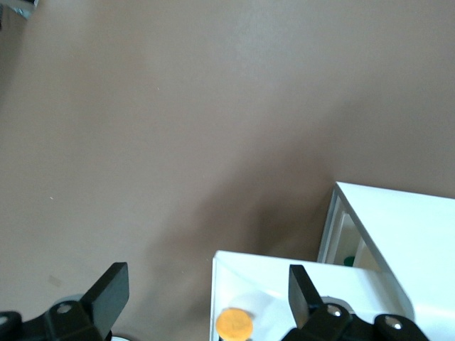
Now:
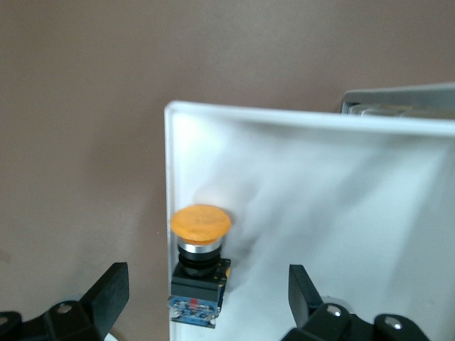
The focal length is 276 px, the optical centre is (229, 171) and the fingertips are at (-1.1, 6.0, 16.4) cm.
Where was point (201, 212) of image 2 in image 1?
[234, 317]
